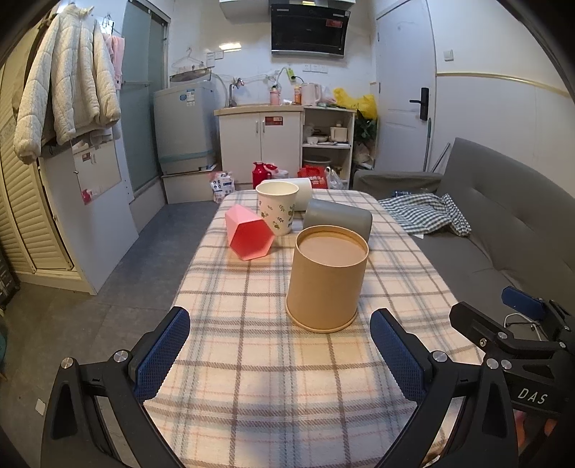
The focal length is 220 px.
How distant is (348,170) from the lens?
2009 mm

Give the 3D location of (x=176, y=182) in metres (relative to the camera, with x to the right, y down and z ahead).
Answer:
(-0.929, -0.576, 1.800)

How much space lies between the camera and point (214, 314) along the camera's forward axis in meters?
0.25

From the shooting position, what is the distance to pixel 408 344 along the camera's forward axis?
0.07 metres

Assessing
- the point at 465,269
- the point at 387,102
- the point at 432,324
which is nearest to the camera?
the point at 432,324

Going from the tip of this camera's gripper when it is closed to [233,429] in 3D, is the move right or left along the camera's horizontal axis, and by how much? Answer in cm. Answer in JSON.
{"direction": "left", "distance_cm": 3.9}

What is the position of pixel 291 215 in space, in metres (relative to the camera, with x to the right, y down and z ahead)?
(0.022, -0.054, 0.384)

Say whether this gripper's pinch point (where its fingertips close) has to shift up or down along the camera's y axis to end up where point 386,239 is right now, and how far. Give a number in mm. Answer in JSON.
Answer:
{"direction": "up", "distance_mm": 48}

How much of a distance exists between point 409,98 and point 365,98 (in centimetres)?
52.2

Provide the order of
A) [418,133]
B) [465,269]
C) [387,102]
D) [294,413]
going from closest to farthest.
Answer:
[294,413], [465,269], [418,133], [387,102]

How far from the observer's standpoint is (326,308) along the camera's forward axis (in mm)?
210

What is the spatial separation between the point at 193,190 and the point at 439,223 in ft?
6.13

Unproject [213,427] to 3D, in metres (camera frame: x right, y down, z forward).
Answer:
(-0.057, 0.154, 0.136)

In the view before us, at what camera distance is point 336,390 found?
16.9 centimetres

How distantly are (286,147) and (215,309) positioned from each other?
1.81 meters

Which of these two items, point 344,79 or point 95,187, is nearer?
point 95,187

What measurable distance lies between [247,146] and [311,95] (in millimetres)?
755

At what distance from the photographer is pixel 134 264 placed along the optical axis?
1132 mm

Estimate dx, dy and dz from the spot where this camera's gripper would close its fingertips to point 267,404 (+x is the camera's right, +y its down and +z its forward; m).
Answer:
(-0.010, 0.104, 0.029)

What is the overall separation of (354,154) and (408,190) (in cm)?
119.9

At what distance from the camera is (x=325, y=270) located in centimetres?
18.9

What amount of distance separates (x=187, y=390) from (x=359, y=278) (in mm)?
199

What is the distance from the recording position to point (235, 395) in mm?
165

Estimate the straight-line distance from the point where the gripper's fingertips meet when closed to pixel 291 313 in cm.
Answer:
11.8

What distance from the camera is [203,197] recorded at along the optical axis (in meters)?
1.89

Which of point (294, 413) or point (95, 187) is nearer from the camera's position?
point (294, 413)

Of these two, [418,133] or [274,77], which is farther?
[274,77]
